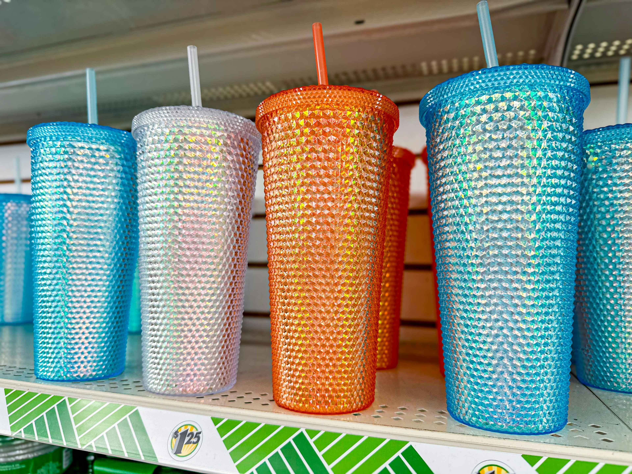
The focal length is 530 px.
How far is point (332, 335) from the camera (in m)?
0.327
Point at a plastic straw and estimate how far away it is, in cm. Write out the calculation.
Location: (623, 89)
Edges: (621, 122), (625, 56)
Span in the image = sqrt((625 - 621)^2 + (122 - 56)^2) = 66 px
Actual span: about 5.1 cm
Distance from the camera = focal length * actual span / span in the image = 530 * 5.1 / 66 = 41.0 cm
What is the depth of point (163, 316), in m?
0.365
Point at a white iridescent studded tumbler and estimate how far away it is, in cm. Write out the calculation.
Location: (193, 244)
Edges: (190, 394), (198, 108)
Span in the image = sqrt((198 - 190)^2 + (394 - 108)^2) = 286 px
Actual span: about 19.8 cm
Distance from the camera = focal length * actual span / span in the image = 530 * 19.8 / 286 = 36.7 cm
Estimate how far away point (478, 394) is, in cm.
30.5
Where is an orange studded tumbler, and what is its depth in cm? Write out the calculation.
Location: (325, 239)
Edges: (322, 411), (327, 85)
Span in the image = sqrt((327 - 322)^2 + (411 - 85)^2) = 326 px
Actual span: about 20.4 cm
Distance from the camera = focal length * actual span / span in the image = 530 * 20.4 / 326 = 33.2 cm
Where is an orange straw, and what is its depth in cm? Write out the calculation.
Location: (320, 54)
Edges: (316, 23), (323, 85)
Span in the image = sqrt((323 - 316)^2 + (85 - 23)^2) = 62 px
Actual span: about 4.2 cm
Distance from the camera = focal length * actual span / span in the image = 530 * 4.2 / 62 = 35.9 cm
